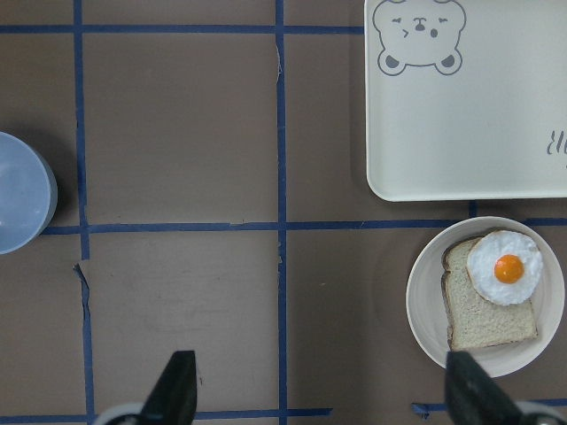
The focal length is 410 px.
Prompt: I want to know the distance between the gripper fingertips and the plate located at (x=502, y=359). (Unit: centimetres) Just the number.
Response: 45.0

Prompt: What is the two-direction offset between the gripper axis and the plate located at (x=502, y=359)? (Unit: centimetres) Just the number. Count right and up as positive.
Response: [25.4, -16.1]

